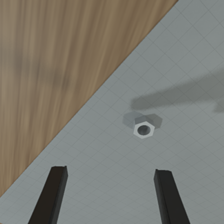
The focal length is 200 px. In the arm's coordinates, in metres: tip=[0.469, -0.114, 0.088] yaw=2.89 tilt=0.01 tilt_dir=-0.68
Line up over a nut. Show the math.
Nut: pixel (144, 131)
Going straight down, the gripper lands at: (112, 119)
Error right in the image ≈ 0.023 m
Error up in the image ≈ -0.008 m
Image right, in the arm's axes = (cos(yaw), sin(yaw)) = (cos(2.89), sin(2.89)) = (-0.969, 0.249)
Image up, in the arm's axes = (-sin(yaw), cos(yaw)) = (-0.249, -0.969)
Move = error right × image right + error up × image up = 0.023 × (-0.969, 0.249) + (-0.008) × (-0.249, -0.969) = (-0.020, 0.013) m
Goal = tip + move = (0.469, -0.114) + (-0.020, 0.013) = (0.449, -0.101) m
Length of the move = √((-0.020)² + 0.013²) = 0.024 m
Already lined up (within 0.02 m)? 0.024 ≥ 0.02, so no
